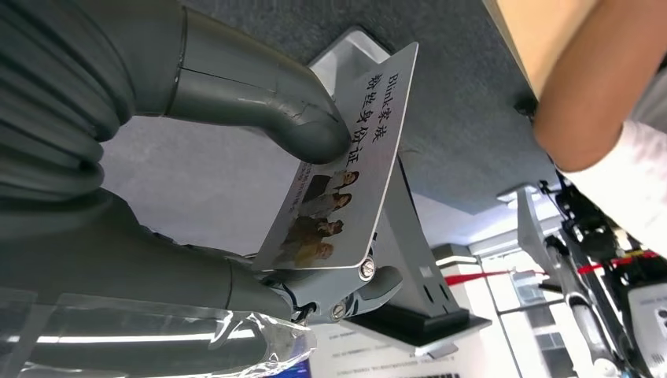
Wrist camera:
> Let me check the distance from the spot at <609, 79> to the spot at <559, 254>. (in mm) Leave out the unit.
1709
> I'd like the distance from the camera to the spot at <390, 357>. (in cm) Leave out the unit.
463.0
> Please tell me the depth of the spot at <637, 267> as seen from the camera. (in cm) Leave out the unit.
152.2
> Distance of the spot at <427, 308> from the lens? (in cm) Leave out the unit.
88.9
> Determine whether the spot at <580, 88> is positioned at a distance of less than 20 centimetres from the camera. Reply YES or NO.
NO.
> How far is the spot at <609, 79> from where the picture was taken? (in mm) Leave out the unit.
348
